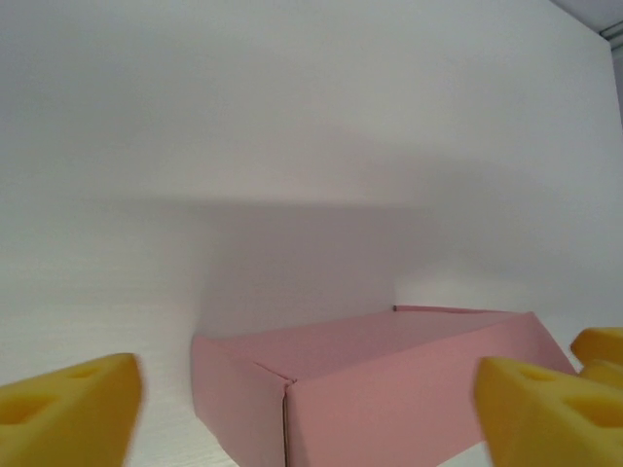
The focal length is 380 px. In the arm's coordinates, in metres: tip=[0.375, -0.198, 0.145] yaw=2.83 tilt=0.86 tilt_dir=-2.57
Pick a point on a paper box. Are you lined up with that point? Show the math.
Paper box: pixel (366, 391)
Where the gripper would land if lowered vertically: (164, 333)
Offset right in the image ≈ 0.043 m
Offset up in the image ≈ -0.015 m
Image right, in the arm's axes = (cos(yaw), sin(yaw)) = (cos(2.83), sin(2.83)) = (-0.952, 0.307)
Image up, in the arm's axes = (-sin(yaw), cos(yaw)) = (-0.307, -0.952)
Move = offset right × image right + offset up × image up = 0.043 × (-0.952, 0.307) + (-0.015) × (-0.307, -0.952) = (-0.036, 0.027) m
Goal = tip + move = (0.375, -0.198) + (-0.036, 0.027) = (0.339, -0.171) m
Distance to move = √((-0.036)² + 0.027²) = 0.045 m
Lined up (within 0.02 m)? 0.045 ≥ 0.02, so no
